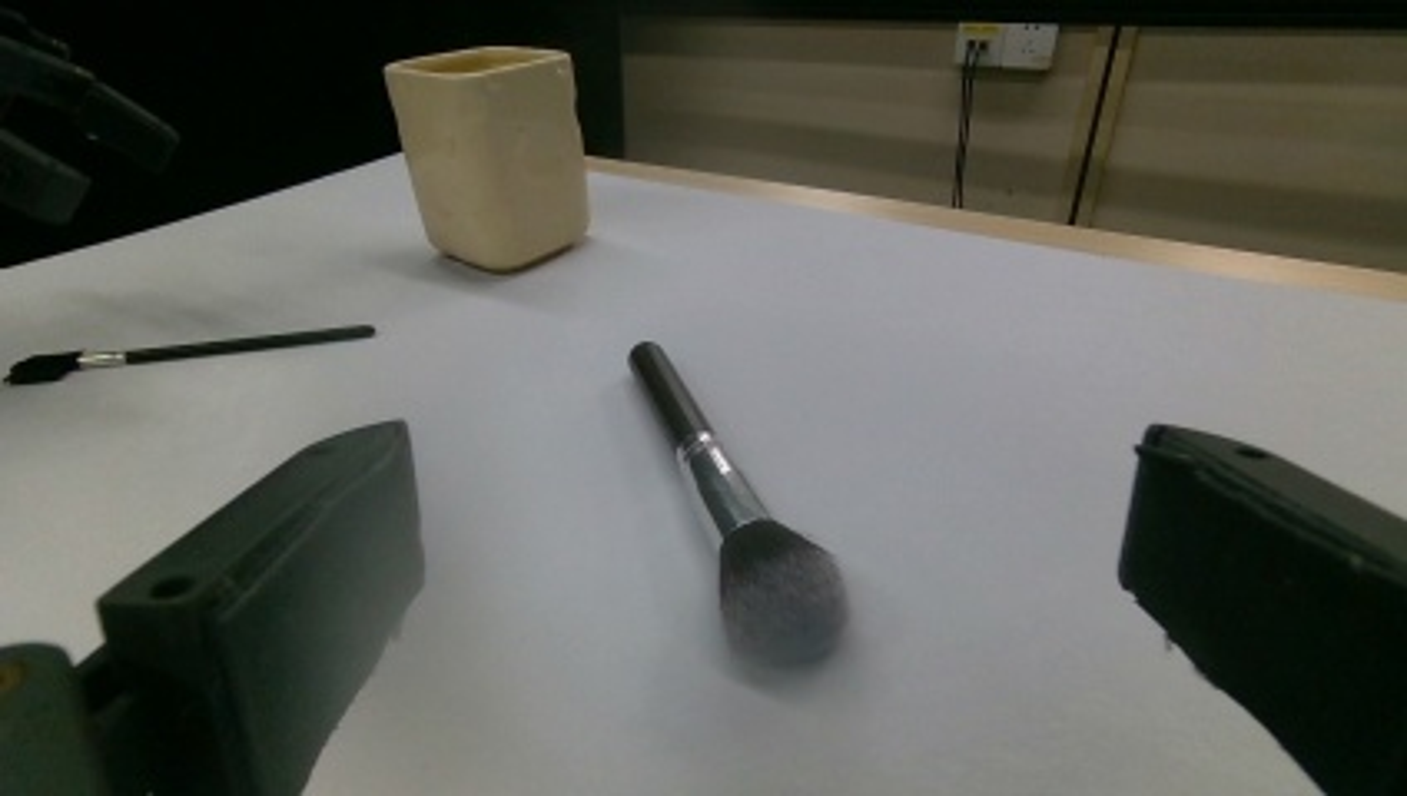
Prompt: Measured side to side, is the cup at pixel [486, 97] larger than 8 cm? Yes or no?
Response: yes

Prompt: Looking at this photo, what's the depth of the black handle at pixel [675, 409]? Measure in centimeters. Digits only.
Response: 26.8

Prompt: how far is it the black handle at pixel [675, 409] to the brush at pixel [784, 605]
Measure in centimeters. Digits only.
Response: 10.5

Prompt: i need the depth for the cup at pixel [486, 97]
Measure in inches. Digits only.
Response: 14.3

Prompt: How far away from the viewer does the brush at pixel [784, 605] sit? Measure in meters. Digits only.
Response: 0.179

